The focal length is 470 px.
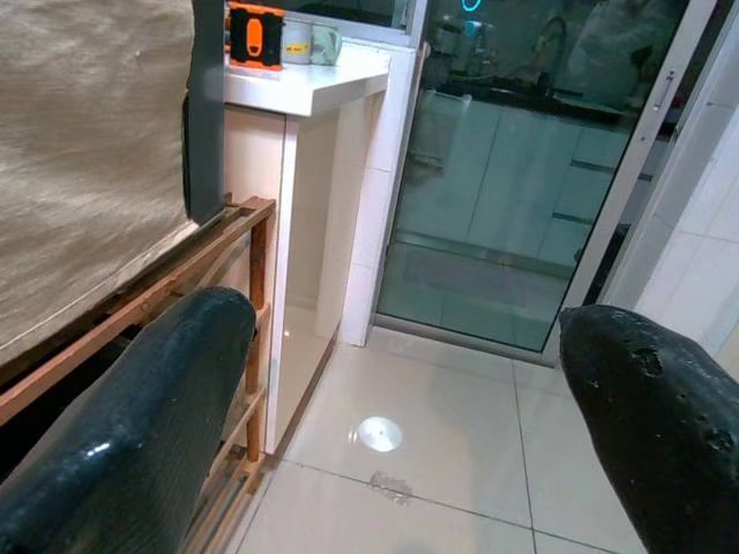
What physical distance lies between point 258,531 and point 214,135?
2.312 ft

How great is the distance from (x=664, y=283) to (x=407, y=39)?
79.1 cm

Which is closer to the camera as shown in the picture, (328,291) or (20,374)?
(20,374)

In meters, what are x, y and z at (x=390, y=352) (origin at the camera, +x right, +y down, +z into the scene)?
(0.052, 0.220, 1.279)

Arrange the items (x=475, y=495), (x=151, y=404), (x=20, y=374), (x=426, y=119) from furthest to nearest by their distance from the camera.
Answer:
(x=426, y=119)
(x=475, y=495)
(x=20, y=374)
(x=151, y=404)

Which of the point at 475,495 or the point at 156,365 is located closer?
the point at 156,365

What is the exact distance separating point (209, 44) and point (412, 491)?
2.841 feet

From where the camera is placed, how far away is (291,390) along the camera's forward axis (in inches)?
35.87

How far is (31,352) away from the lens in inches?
12.13

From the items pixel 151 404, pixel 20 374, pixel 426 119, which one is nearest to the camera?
pixel 151 404

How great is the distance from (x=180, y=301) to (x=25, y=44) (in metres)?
0.266

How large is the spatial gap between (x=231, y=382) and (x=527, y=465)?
1086 millimetres

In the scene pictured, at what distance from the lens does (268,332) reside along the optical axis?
0.762 m

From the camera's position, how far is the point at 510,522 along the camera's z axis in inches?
36.18

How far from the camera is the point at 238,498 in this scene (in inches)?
33.52

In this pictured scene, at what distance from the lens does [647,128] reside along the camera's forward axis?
107.0 cm

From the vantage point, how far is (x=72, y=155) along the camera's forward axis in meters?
0.302

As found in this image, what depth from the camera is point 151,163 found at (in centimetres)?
38.4

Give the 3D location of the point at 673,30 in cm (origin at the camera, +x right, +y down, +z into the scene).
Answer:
(65.1, -52.2, 100.4)

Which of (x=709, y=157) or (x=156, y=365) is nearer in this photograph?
(x=156, y=365)

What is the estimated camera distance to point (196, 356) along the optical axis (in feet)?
0.235

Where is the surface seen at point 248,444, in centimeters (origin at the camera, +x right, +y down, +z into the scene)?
(-22.1, 30.9, 83.2)

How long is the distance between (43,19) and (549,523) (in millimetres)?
1067
